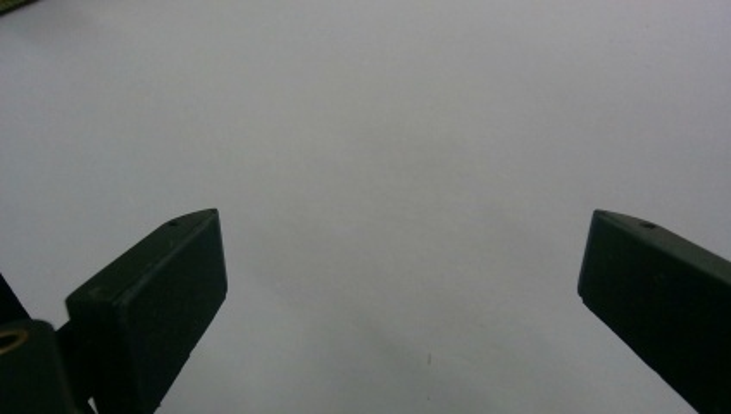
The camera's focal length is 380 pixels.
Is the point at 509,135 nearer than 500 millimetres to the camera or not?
yes
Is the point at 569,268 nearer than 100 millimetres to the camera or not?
no
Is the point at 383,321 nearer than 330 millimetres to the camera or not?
yes
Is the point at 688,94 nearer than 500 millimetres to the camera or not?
yes
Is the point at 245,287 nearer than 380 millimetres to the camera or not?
yes
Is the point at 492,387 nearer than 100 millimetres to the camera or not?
no
